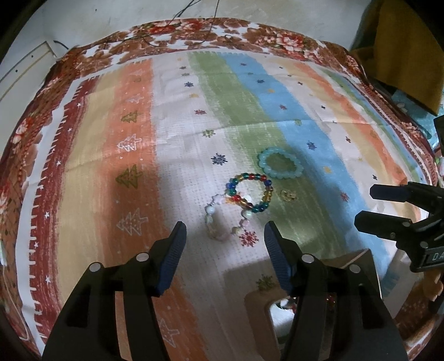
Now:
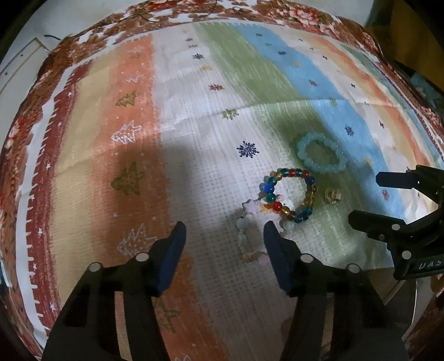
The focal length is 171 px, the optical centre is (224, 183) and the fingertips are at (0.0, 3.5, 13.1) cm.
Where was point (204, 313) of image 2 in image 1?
[178, 276]
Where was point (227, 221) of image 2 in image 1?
[200, 208]
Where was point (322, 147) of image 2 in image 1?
[282, 158]
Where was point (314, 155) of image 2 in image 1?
[273, 164]
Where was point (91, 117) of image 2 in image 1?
[99, 127]
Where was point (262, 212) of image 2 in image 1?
[227, 204]
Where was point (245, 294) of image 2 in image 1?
[211, 264]
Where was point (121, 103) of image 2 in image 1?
[125, 119]
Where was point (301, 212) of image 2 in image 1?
[258, 205]
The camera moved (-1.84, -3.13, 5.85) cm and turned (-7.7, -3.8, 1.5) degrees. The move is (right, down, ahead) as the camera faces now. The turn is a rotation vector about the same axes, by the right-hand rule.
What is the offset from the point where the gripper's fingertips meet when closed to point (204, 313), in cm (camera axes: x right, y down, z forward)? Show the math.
In image 1: (178, 276)
Lens distortion: too large to triangulate
Depth by eye ~ 11.4 cm
Right of the camera ~ -1.7 cm
Down from the camera ~ 11.1 cm
Offset = (right, down, depth) - fingertips = (-1.7, 11.1, 11.4) - (0.0, 3.5, 13.1) = (-1.7, 7.6, -1.7) cm
Between the fingers? no
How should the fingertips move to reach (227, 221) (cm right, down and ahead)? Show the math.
In image 1: (200, 208)
Lens distortion: small
Without the rotation = (200, 208) rotated by (7.7, 3.8, -1.5) degrees = (212, 185)
Shift in y = 185 - 221 = -36 px
Pixels from centre = 185 - 183 = 2 px
Depth = (focal length * move down - pixels from centre * move ahead) / shift = (171 * (-3.13) - 2 * 5.85) / (-36) = (-535.23 - 11.7) / (-36) = -546.93 / (-36) = 15.2 cm
Right of the camera = (x - centre x) * depth / focal length = (227 - 224) * 15.2 / 171 = 0.3 cm
Down from the camera = (y - centre y) * depth / focal length = (221 - 183) * 15.2 / 171 = 3.4 cm
Offset = (right, down, depth) - fingertips = (0.3, 3.4, 15.2) - (0.0, 3.5, 13.1) = (0.3, -0.1, 2.1) cm
Between the fingers? no
